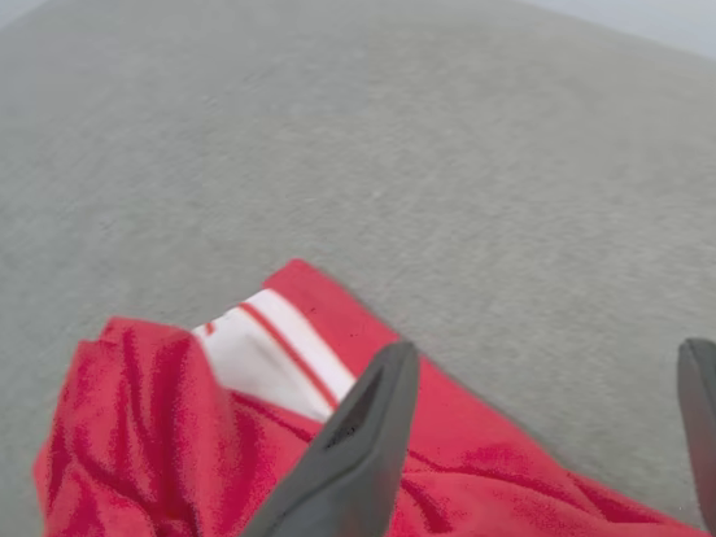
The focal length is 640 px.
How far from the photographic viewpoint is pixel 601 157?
0.27 metres

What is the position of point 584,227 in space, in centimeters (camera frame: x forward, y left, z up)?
(24.9, -9.1, 1.7)

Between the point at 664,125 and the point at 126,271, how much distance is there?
251mm

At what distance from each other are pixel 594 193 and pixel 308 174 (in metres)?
0.13

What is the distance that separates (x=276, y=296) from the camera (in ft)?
0.89

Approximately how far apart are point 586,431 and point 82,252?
0.776 ft

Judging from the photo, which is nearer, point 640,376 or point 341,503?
point 341,503

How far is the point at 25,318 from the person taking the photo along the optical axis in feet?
1.02

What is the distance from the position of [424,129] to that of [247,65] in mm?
129

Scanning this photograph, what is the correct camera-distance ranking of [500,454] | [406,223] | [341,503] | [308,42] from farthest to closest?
1. [308,42]
2. [406,223]
3. [500,454]
4. [341,503]

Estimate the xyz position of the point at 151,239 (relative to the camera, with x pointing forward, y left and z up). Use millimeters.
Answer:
(315, 88, 13)

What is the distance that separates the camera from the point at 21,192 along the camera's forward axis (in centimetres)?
36.3

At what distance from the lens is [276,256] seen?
28.5 cm

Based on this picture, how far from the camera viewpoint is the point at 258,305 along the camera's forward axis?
26.9 cm

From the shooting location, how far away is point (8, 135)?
400 millimetres

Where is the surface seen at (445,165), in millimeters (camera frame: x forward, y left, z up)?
(292, -39, 48)

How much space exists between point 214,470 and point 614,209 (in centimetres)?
17.5

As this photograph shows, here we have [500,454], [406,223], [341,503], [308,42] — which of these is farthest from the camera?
[308,42]

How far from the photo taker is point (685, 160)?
0.26m

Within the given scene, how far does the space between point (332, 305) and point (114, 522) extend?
9.7cm

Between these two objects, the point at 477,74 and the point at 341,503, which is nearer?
the point at 341,503

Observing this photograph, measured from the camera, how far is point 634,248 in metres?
0.24

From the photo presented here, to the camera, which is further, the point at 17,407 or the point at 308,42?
the point at 308,42
